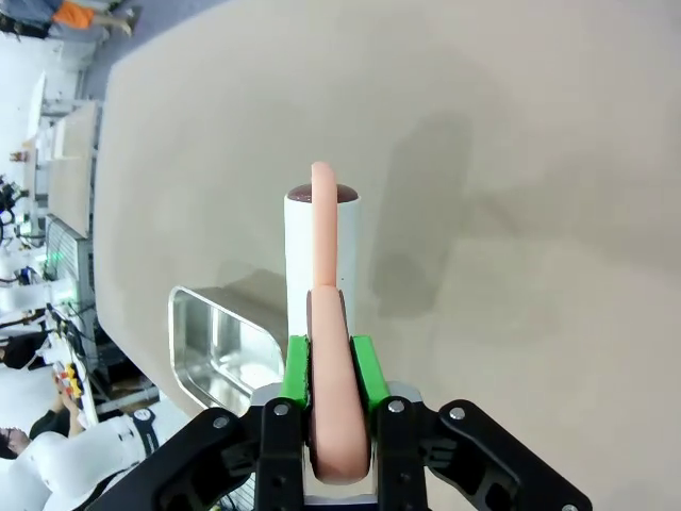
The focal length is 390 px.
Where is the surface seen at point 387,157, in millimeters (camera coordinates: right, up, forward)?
(35, 82, 286)

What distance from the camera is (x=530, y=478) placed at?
0.251ft

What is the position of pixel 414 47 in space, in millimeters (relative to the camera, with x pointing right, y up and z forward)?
(56, 166, 261)

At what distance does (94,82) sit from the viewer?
331.5 centimetres

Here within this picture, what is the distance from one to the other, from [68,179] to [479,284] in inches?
78.10

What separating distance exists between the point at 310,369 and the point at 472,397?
0.177 meters

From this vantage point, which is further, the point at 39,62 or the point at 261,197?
the point at 39,62

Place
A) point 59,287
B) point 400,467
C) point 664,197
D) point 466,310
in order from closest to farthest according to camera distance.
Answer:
point 400,467 < point 664,197 < point 466,310 < point 59,287

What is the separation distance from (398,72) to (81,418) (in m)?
2.263

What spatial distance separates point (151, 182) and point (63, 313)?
4.742 ft

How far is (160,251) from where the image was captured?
52.8cm

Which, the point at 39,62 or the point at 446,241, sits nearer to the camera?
the point at 446,241

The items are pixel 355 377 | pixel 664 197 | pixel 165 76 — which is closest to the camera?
pixel 355 377

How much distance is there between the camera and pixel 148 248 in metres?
0.554

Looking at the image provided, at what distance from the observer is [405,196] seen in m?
0.281

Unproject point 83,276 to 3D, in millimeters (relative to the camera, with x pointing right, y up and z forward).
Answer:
(-1188, -56, 1504)

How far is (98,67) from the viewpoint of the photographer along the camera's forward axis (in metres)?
3.247

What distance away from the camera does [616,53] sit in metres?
0.173

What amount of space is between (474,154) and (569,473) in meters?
0.239

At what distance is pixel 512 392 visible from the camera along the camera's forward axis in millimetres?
242

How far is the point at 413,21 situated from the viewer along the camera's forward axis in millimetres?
258

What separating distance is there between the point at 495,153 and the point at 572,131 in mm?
56

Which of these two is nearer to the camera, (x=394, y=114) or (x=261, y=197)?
(x=394, y=114)
